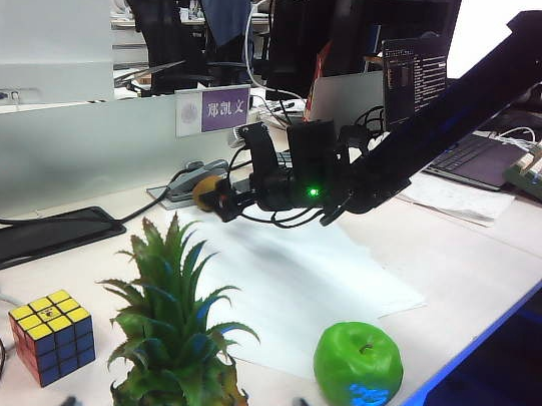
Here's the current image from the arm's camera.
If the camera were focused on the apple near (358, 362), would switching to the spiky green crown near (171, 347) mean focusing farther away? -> no
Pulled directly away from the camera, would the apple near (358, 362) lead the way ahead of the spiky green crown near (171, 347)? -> yes
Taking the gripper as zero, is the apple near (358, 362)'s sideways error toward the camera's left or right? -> right
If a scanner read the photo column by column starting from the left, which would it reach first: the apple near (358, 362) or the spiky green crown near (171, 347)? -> the spiky green crown
